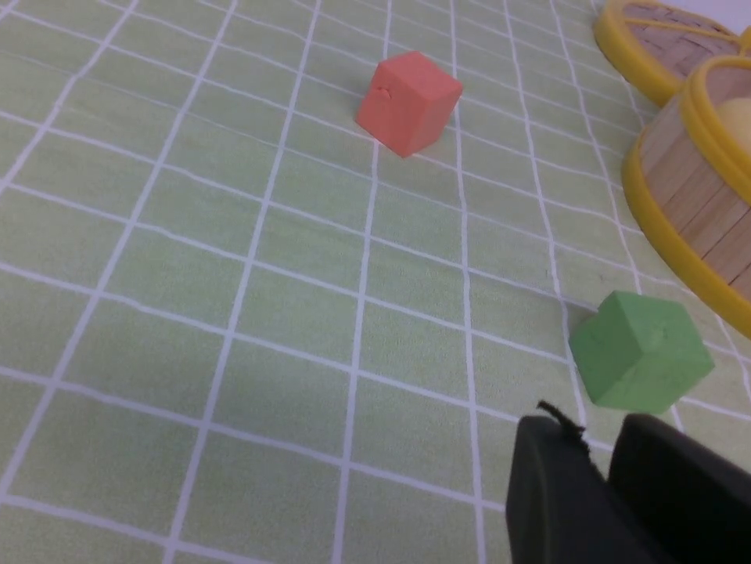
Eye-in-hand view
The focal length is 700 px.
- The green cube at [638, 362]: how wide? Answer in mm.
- Roughly 52mm.
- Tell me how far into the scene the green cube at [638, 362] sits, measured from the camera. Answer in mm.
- Approximately 272mm.
